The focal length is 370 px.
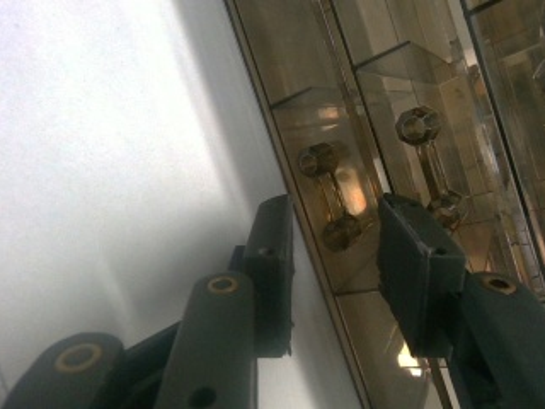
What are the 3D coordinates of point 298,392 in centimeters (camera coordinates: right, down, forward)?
(0.9, 5.9, 11.6)

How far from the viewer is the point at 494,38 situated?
87mm

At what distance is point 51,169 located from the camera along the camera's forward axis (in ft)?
0.25

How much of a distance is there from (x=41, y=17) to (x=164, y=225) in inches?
2.02

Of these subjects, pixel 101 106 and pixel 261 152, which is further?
pixel 261 152

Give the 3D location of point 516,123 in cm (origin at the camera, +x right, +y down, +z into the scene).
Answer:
(6.1, -2.0, 8.6)

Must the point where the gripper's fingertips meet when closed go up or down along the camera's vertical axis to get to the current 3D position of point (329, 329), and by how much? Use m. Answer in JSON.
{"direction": "down", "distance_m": 0.036}

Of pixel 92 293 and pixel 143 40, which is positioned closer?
pixel 92 293

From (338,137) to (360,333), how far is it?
61 millimetres

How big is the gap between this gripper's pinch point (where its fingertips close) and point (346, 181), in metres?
0.02

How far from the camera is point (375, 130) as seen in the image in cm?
9.4

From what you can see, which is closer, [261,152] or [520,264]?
[520,264]

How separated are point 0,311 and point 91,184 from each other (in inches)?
1.11

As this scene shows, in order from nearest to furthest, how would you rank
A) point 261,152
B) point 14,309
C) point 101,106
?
point 14,309 < point 101,106 < point 261,152

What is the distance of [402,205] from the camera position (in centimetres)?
8.9

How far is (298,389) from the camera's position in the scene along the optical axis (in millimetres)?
117

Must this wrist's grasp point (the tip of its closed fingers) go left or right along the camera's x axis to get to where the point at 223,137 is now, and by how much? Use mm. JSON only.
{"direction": "left", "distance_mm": 33}

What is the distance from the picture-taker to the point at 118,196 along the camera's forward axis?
0.09 metres

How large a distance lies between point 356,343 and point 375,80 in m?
0.08

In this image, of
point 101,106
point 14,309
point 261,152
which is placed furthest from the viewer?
point 261,152

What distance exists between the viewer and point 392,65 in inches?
4.05

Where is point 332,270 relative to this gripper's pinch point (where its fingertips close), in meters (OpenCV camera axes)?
(0.000, 0.014, 0.002)

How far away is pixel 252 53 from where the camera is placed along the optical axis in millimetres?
129

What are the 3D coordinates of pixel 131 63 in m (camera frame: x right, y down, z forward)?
(-0.035, -0.036, 0.097)

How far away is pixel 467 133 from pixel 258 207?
0.212ft

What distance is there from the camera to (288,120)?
12.3 cm

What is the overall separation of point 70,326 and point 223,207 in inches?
1.93
